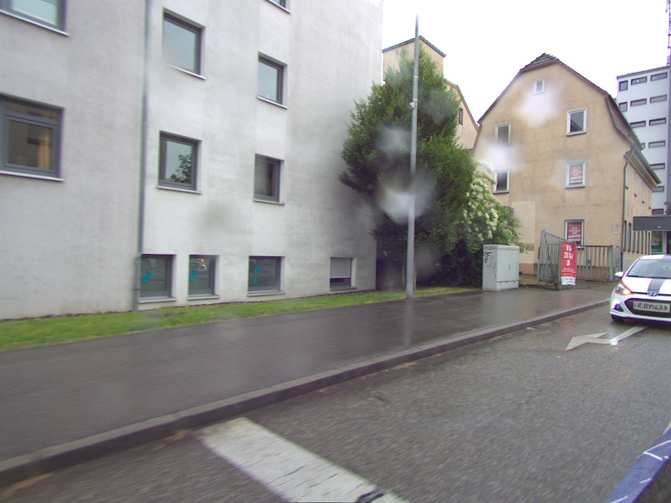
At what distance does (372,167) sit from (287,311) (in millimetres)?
5961

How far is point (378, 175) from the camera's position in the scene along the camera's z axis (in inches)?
511

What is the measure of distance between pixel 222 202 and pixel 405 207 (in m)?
5.60

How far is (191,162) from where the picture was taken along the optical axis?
1080cm

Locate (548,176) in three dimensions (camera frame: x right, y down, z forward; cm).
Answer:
(1184, -404, 2352)

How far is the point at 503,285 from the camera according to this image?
14038mm

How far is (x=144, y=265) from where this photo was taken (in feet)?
32.9

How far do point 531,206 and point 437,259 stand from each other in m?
10.4

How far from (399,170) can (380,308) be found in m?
5.03

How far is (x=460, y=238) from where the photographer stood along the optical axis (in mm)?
14011

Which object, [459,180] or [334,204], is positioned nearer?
[459,180]

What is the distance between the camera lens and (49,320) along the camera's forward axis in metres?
7.45

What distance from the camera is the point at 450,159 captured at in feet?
41.1

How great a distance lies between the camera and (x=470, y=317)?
844 centimetres

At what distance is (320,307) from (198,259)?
391 centimetres

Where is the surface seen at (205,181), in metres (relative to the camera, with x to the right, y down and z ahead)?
(-3.45, -1.79, 10.94)

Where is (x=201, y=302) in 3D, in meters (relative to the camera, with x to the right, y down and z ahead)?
(-3.54, 1.30, 10.90)

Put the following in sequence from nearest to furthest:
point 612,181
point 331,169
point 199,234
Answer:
point 199,234
point 331,169
point 612,181

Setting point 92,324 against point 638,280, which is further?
point 638,280

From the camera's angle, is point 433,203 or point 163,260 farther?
point 433,203

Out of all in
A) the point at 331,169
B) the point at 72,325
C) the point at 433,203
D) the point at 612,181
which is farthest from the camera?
the point at 612,181

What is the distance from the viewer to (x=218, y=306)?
33.0ft

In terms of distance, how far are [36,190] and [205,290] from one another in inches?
178
